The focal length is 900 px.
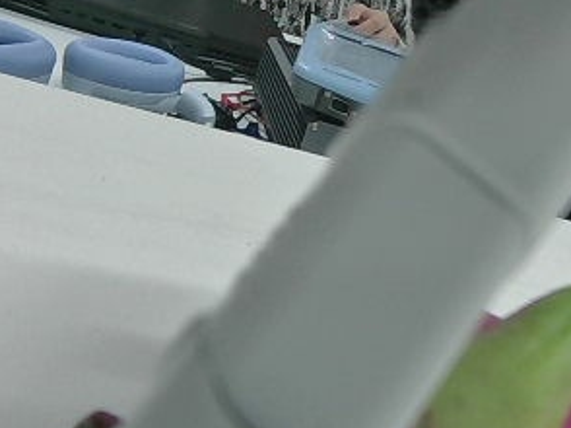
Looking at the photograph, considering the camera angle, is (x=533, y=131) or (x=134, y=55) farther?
(x=134, y=55)

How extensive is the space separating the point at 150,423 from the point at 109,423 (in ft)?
0.30

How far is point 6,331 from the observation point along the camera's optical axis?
29.0 cm

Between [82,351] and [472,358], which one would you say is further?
[82,351]

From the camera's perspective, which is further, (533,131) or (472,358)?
(472,358)

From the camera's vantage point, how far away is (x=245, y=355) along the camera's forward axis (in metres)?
0.07

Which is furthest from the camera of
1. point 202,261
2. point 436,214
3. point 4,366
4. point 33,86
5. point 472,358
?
point 33,86

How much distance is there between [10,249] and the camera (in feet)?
1.09

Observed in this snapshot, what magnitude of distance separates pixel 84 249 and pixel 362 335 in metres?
0.29

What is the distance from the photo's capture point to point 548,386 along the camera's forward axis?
0.434 feet

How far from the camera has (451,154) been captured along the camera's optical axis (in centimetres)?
7.2

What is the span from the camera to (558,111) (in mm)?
72

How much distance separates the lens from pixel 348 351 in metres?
0.07

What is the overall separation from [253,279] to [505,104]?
26 mm

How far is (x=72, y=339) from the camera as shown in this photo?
29.7cm

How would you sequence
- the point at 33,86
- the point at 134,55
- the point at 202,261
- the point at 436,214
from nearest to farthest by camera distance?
the point at 436,214, the point at 202,261, the point at 33,86, the point at 134,55

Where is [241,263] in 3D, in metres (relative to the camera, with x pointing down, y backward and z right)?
(0.020, -0.379, -0.018)

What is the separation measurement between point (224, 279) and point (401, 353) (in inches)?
11.51

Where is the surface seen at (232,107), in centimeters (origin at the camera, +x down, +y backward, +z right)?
(-8.9, -75.2, -4.4)

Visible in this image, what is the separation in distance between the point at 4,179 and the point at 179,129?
13.3cm

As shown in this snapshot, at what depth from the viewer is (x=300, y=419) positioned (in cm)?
7.2

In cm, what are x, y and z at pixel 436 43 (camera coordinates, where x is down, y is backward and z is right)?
(-1.5, -7.7, 1.3)
